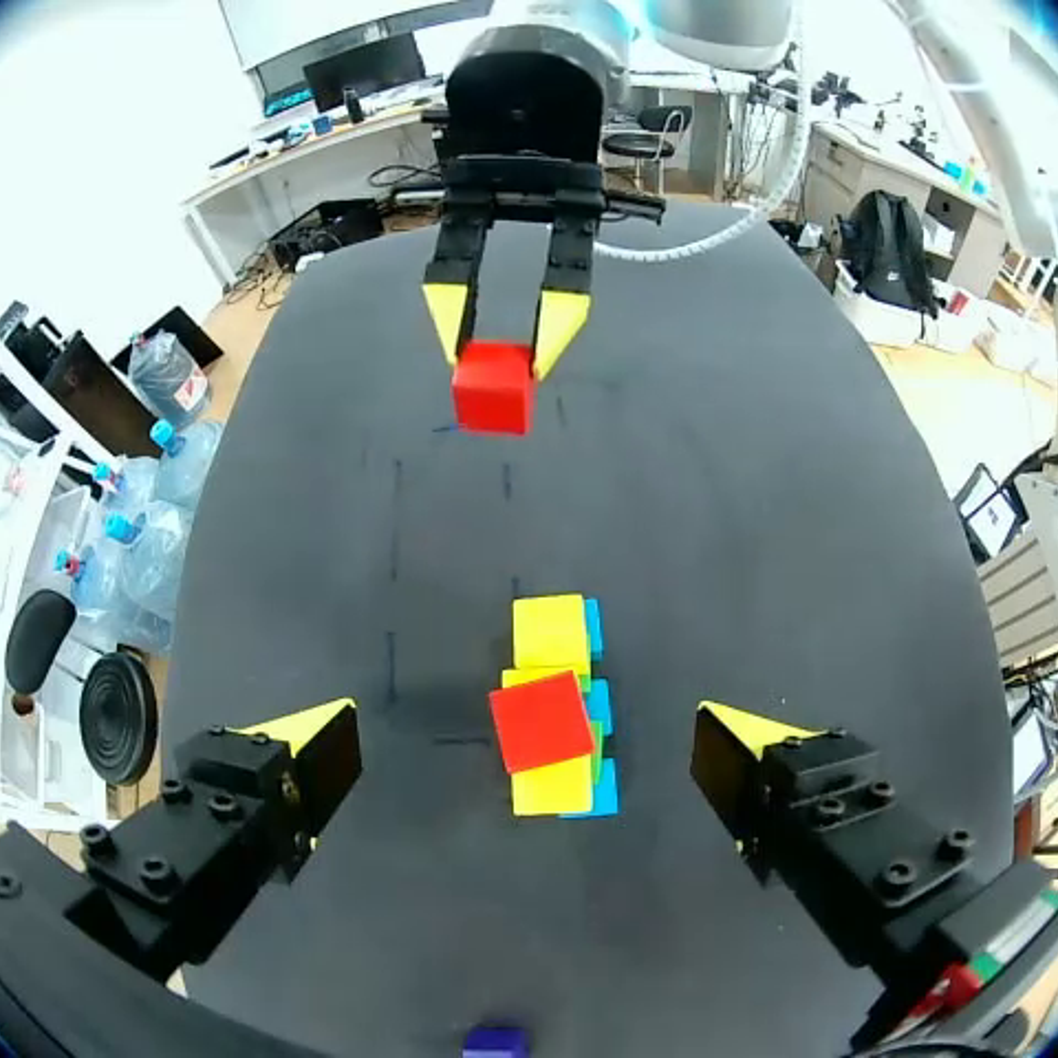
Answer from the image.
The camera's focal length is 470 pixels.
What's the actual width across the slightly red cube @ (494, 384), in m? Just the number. 0.033
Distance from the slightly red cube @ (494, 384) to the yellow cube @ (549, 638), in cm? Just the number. 10.7
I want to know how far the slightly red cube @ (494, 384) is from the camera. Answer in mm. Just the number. 182
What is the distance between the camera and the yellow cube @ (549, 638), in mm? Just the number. 190
